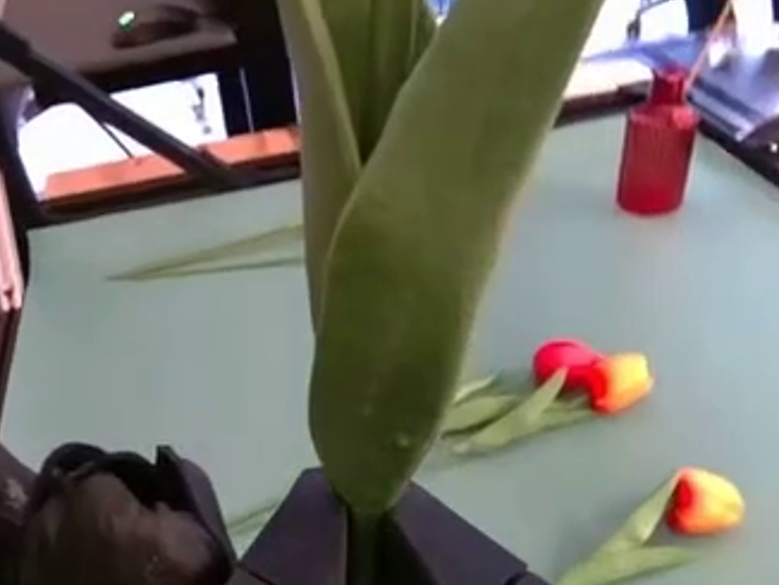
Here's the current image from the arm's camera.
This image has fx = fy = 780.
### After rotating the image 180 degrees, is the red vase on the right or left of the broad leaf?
left

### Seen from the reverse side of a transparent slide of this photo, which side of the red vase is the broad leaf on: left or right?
right

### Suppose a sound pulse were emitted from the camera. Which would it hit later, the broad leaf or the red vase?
the red vase

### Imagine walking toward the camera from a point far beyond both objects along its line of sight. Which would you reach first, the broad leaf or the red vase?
the red vase

